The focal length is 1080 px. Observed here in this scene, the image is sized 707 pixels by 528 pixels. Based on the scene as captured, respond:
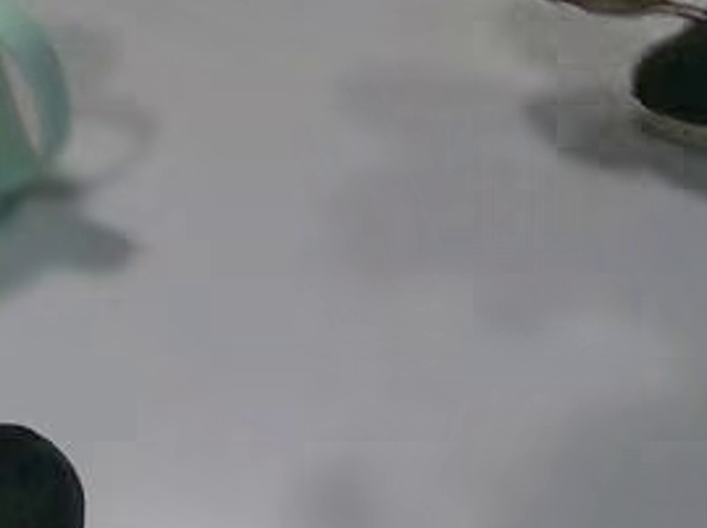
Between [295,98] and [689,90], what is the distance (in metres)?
0.123

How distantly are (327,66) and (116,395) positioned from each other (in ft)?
0.506

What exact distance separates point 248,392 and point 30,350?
0.061 m

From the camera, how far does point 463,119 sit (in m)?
0.331

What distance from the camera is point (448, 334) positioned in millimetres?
258

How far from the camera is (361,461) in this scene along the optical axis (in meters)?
0.230

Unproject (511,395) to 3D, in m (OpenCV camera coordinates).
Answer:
(0.035, 0.030, 0.240)

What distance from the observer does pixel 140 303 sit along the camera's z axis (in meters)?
0.280

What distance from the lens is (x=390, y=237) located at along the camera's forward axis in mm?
290

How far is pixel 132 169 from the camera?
1.088 feet

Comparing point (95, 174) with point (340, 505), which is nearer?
point (340, 505)

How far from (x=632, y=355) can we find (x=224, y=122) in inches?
6.26

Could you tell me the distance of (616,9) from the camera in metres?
0.300

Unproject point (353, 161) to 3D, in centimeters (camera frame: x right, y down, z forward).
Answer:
(0.0, -2.9, 32.0)

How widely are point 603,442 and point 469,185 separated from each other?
100mm

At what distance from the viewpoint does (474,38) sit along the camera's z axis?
14.49 inches

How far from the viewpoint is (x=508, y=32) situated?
1.203 ft

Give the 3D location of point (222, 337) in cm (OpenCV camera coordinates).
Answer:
(-3.2, 1.9, 26.6)

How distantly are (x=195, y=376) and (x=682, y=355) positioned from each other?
0.112 metres

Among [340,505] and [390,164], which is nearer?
[340,505]
